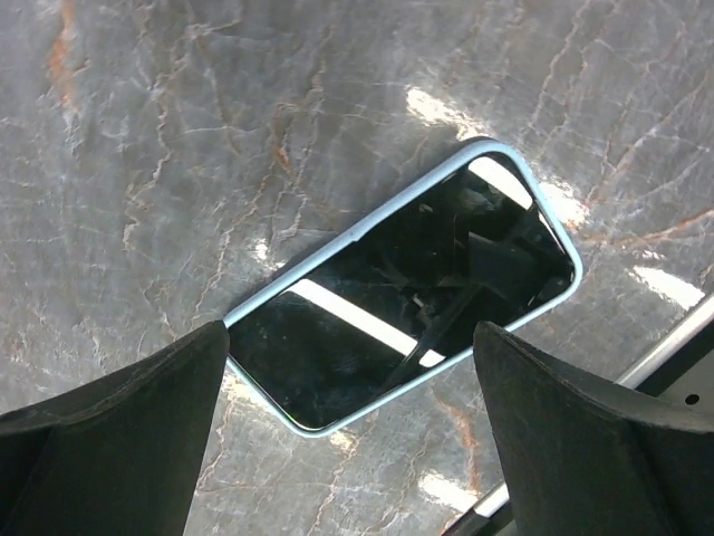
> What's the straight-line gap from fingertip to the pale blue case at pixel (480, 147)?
roughly 3.2 inches
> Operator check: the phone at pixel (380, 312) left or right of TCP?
right
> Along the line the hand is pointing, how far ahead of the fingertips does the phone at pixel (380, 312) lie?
roughly 1.0 inches
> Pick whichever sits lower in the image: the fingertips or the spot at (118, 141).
the fingertips
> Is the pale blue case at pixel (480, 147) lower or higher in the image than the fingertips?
higher
